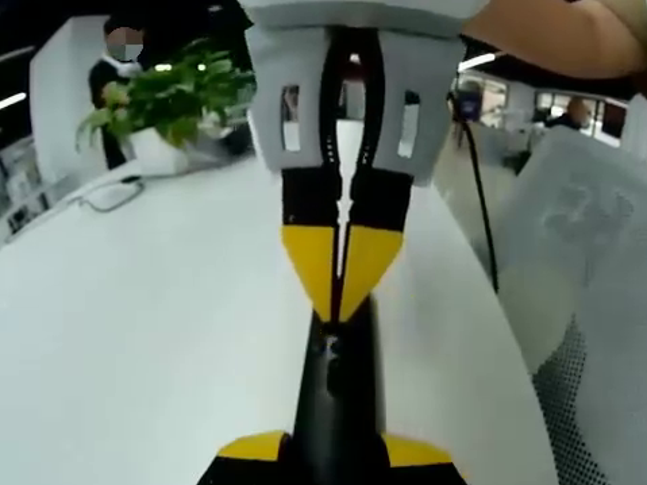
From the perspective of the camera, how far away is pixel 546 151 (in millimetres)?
239

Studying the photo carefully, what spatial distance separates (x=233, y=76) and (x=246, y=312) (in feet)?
2.043

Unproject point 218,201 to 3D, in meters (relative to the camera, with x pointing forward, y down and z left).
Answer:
(0.414, -0.066, 0.160)

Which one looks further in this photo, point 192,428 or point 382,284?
point 382,284

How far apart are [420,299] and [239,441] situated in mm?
162

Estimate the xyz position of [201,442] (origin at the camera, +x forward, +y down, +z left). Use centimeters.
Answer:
(11.3, 10.1, 6.6)

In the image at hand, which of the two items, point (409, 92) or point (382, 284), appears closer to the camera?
point (409, 92)

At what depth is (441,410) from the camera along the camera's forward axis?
0.122 m

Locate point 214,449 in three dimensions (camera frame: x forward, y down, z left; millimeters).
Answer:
(110, 102, 58)

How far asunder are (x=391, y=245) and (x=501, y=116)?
5.365 metres

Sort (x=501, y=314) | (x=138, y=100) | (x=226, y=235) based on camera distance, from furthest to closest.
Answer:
1. (x=138, y=100)
2. (x=226, y=235)
3. (x=501, y=314)

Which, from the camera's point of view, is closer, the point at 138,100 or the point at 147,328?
the point at 147,328

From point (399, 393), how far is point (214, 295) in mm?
162

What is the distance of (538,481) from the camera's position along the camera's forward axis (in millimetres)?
72

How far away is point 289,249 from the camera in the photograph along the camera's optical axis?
11.7cm

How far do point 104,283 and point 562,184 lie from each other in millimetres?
502

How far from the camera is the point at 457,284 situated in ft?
0.702

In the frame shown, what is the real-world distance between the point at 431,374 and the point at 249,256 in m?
0.195

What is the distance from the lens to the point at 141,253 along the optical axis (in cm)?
29.5

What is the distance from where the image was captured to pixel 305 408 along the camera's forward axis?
12.1 cm

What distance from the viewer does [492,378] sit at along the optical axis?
0.134m

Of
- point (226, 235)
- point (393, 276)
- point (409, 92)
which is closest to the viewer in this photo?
point (409, 92)

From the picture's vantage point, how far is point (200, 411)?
13.0cm
